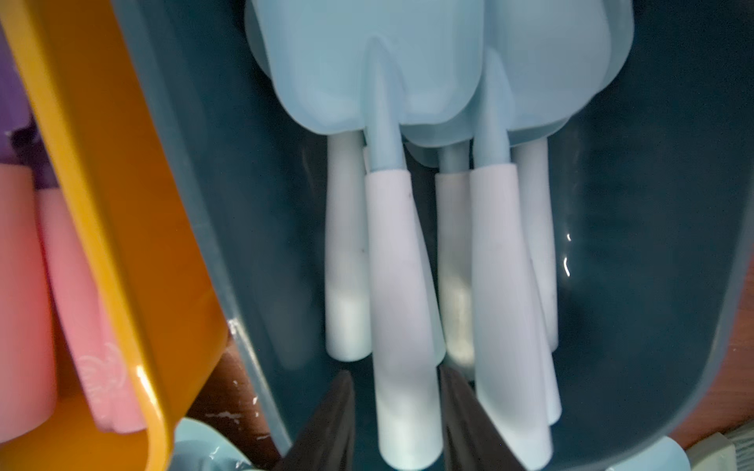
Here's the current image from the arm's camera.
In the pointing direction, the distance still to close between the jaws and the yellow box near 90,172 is 0.7 cm.
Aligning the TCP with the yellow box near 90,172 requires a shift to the left.
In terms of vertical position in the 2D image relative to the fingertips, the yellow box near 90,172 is further up.
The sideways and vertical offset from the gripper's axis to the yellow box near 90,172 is 7.9 cm to the left and 7.0 cm up.
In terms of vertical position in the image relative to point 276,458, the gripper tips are further up.
